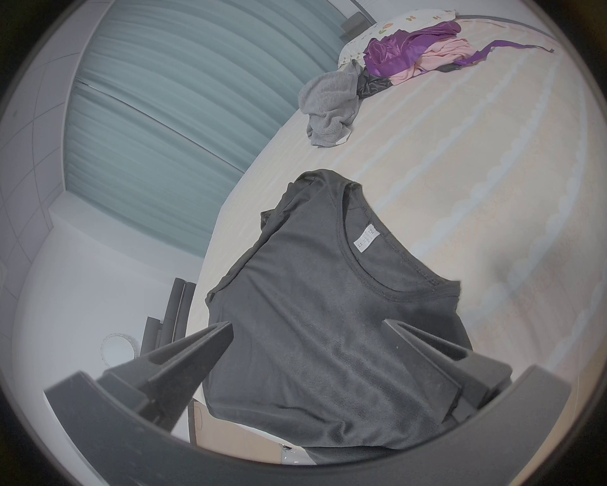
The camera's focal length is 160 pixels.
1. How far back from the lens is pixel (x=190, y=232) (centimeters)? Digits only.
199.0
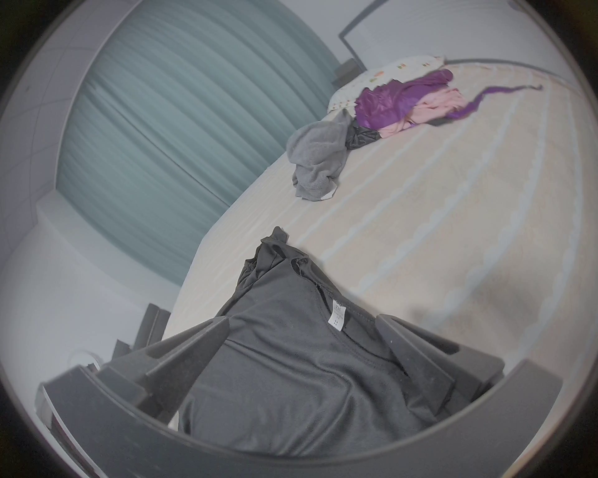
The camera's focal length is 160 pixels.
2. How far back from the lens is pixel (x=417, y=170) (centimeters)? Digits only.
20.7
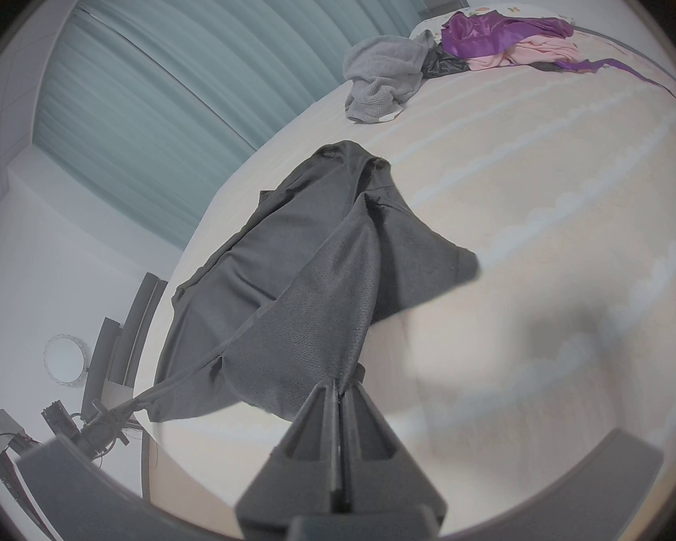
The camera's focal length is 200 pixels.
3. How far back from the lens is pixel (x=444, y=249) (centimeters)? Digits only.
12.1
